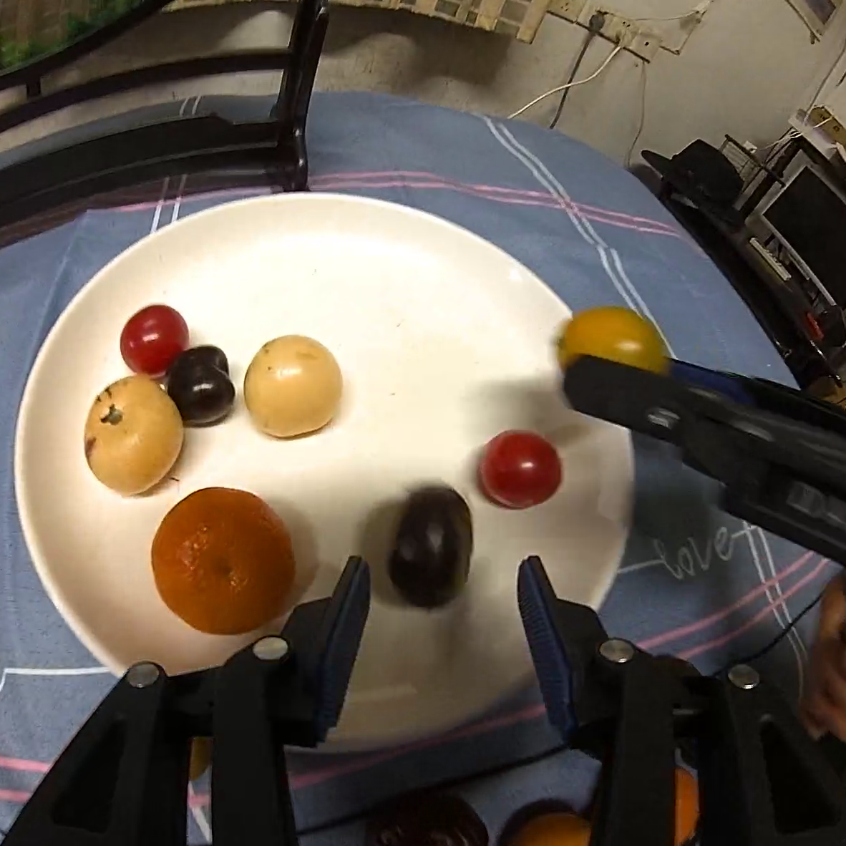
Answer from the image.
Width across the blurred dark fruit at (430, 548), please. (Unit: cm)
Around 2.4 centimetres.

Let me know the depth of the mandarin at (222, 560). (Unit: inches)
Around 4.2 inches.

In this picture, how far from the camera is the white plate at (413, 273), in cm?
Around 21.9 centimetres.

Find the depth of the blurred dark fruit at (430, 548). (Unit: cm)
Around 12.5 centimetres.

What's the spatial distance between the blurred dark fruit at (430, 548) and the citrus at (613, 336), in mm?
Around 88 millimetres.

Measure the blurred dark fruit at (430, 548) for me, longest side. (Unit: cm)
Around 3.8 centimetres.

